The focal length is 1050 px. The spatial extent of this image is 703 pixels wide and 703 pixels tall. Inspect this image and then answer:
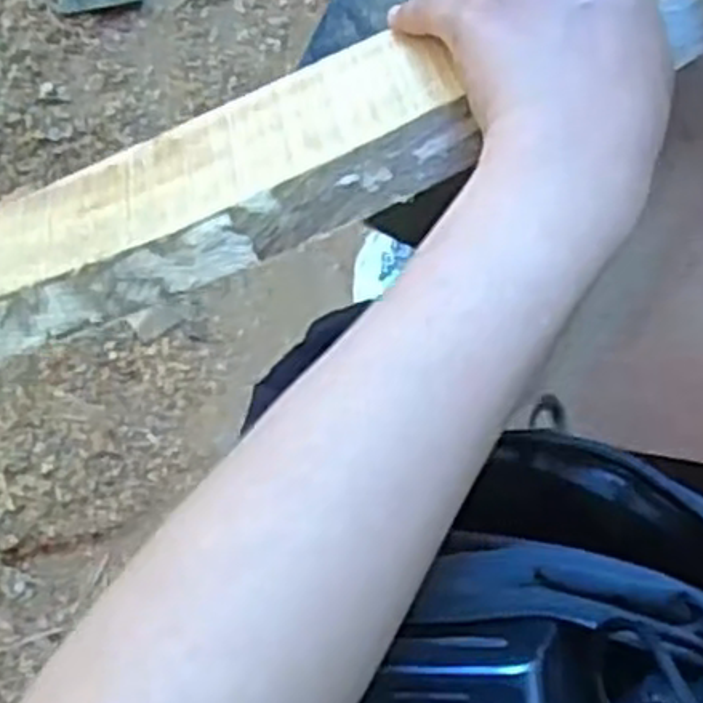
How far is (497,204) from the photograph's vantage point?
0.930 feet

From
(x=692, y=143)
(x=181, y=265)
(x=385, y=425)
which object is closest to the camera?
(x=385, y=425)

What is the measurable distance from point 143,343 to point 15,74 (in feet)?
1.068

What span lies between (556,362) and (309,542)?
0.751 ft

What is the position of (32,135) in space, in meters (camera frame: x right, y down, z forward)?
(-0.348, -0.236, 1.139)

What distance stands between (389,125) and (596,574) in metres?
0.156

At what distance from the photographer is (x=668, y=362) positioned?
0.424m

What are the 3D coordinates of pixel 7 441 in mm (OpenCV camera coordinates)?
(-387, 100, 1201)

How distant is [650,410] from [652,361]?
20 mm

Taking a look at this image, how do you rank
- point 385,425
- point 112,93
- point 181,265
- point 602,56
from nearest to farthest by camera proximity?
point 385,425, point 602,56, point 181,265, point 112,93

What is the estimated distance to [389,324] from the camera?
10.09 inches

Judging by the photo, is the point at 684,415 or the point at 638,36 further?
the point at 684,415

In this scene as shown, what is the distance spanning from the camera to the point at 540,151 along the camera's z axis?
0.962ft

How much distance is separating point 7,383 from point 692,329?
36.74 inches

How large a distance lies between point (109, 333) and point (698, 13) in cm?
93.5

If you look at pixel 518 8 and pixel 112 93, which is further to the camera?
pixel 112 93

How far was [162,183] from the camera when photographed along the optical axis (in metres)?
0.377

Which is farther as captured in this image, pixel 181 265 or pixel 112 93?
pixel 112 93

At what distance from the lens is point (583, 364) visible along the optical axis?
1.386ft

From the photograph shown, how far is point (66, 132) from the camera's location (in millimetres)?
1141

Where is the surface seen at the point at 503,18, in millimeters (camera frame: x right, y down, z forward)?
(46, -102, 314)

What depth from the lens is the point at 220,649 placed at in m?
0.199

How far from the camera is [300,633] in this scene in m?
0.209
